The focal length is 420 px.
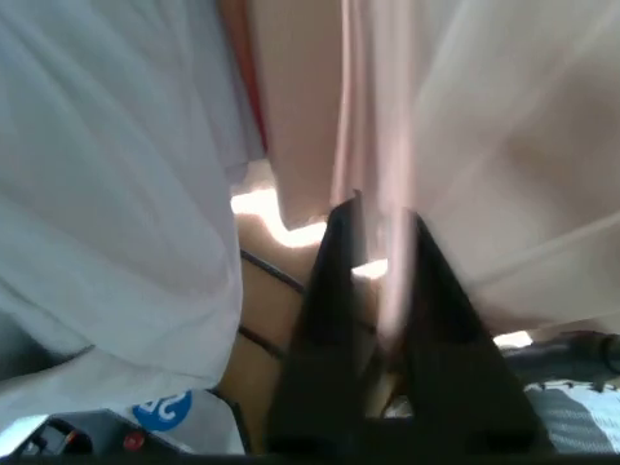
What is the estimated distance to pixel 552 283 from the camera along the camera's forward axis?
0.56 m

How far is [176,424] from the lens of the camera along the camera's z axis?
2.312 feet

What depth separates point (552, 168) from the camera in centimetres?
37.8

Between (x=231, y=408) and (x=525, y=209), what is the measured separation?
592 mm

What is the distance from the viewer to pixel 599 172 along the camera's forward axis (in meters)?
0.35

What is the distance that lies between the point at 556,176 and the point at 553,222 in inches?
3.25

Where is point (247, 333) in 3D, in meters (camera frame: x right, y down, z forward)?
(-0.144, 0.238, 0.991)

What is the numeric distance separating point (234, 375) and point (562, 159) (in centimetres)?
83.0

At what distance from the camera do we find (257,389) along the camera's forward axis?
3.158ft

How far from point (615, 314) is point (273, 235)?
0.73 metres

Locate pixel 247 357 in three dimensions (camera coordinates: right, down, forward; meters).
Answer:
(-0.143, 0.289, 0.978)

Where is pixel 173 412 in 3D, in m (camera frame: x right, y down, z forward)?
(-0.226, 0.301, 0.711)

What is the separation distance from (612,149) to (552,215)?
0.12 meters

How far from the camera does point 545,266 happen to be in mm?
532

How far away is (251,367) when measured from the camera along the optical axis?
972 mm

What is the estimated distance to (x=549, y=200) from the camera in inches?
16.47

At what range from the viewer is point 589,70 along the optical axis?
27.9 centimetres

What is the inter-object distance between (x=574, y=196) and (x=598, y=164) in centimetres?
5.8
